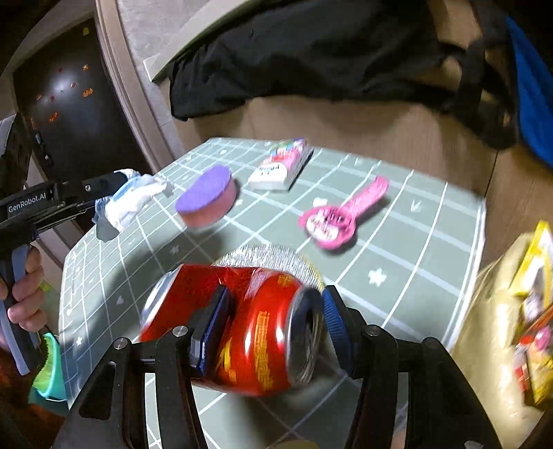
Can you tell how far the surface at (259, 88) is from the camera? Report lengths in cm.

The surface at (259, 88) lies at roughly 31.6 centimeters from the camera.

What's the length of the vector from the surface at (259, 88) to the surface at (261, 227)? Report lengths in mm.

The straight-line distance between the surface at (259, 88) and the surface at (261, 227) is 269 millimeters.

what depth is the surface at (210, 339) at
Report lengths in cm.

In camera coordinates, the surface at (210, 339) has a depth of 7.4 centimeters.

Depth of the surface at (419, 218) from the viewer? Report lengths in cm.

From where the picture was taken, the surface at (419, 218) is about 17.5 centimeters away.

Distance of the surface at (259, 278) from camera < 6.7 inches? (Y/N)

Y

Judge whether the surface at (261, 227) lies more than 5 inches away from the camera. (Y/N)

Y

